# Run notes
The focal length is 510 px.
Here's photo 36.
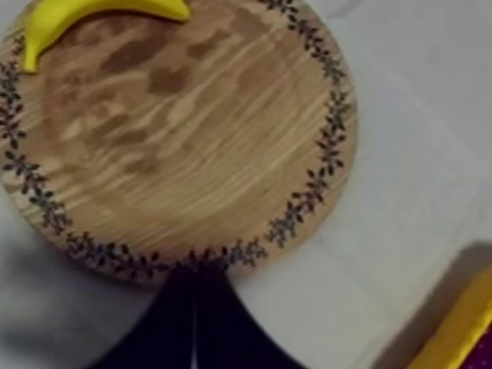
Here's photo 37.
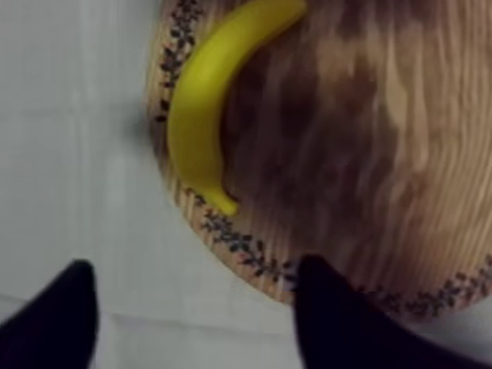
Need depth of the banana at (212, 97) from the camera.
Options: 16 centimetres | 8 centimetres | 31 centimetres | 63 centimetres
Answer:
31 centimetres
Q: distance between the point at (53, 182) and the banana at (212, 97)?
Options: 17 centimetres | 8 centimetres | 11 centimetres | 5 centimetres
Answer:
17 centimetres
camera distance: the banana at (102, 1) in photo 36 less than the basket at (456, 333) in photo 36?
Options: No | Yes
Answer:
No
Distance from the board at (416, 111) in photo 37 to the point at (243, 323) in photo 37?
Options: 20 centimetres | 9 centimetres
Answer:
20 centimetres
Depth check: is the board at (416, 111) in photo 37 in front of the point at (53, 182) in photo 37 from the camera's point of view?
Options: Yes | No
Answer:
Yes
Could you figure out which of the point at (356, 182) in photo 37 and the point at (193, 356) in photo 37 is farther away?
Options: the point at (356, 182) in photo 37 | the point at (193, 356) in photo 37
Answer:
the point at (193, 356) in photo 37
